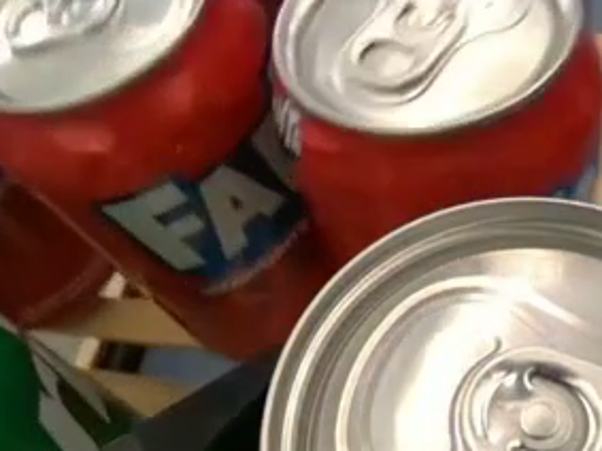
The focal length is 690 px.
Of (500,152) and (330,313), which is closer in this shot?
(330,313)

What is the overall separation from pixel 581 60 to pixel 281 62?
51 millimetres

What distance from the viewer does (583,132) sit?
11.4cm

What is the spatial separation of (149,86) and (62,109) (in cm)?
1.5

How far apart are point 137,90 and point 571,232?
82 millimetres

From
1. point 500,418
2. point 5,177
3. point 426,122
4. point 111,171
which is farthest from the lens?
point 5,177

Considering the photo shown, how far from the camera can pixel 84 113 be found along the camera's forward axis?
0.132 metres

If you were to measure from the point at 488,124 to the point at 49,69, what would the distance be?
3.22 inches

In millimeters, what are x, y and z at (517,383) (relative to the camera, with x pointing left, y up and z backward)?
(-24, -18, -73)

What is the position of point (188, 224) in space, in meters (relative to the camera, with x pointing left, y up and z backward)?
(0.022, 0.000, -0.148)

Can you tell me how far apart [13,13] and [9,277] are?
0.320ft

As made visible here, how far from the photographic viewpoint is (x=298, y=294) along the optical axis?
179 mm

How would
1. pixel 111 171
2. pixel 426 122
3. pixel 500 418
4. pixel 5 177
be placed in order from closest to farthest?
pixel 500 418, pixel 426 122, pixel 111 171, pixel 5 177

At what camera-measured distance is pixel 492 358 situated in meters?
0.074

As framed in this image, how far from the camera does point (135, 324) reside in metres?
0.247

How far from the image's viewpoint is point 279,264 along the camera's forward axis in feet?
0.551

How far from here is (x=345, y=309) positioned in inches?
3.25

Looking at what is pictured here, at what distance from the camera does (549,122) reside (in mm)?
109

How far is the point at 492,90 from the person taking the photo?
10.7 centimetres

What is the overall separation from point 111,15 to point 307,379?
8.6cm

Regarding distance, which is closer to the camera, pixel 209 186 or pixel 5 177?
pixel 209 186

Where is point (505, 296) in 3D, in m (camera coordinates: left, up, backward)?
(-0.025, -0.009, -0.081)

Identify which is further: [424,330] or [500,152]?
[500,152]
